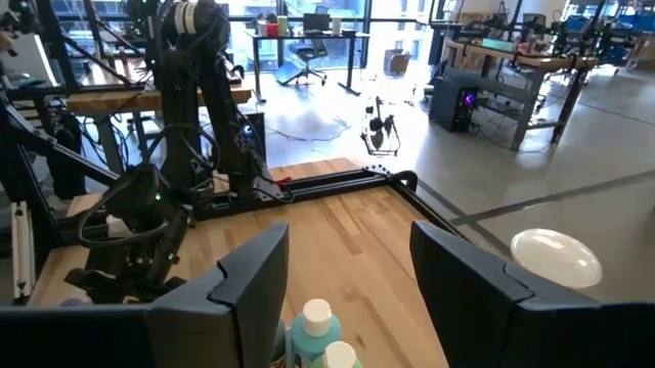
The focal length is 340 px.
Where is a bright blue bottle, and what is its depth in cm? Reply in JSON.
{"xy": [317, 326], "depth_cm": 30.8}
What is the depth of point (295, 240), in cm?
65.7
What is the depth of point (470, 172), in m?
2.773
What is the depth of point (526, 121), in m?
3.093
